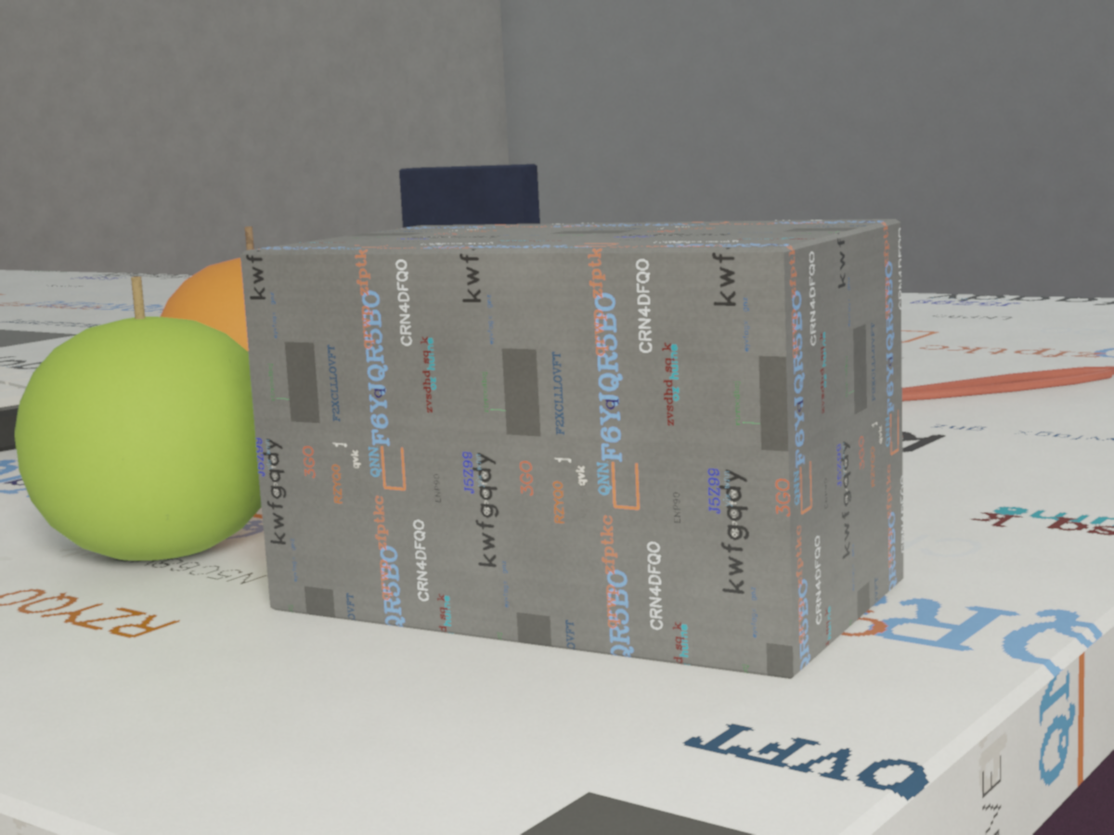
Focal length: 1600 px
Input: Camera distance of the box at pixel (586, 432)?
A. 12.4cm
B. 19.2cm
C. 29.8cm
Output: C
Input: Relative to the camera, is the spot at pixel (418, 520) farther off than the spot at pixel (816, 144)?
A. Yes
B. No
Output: B
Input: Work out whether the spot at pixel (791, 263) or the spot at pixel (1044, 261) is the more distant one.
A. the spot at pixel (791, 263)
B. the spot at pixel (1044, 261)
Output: B
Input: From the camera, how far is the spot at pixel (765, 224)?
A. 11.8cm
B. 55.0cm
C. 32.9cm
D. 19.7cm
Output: C
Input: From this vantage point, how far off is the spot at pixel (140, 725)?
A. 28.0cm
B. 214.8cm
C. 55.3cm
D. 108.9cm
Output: A
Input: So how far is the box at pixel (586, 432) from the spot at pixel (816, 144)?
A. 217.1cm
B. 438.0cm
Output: B
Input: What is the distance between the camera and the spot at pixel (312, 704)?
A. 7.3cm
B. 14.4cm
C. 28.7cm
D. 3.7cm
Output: C
